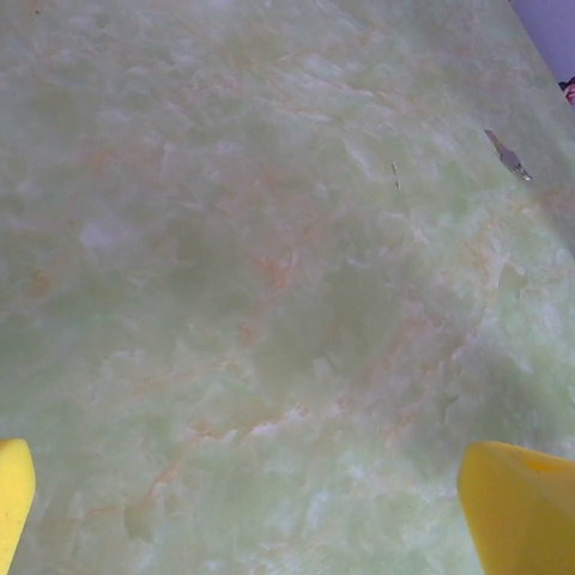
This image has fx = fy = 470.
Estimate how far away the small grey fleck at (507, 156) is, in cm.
48.4
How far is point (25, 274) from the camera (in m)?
0.251
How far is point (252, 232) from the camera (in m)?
0.321
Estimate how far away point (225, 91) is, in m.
0.356
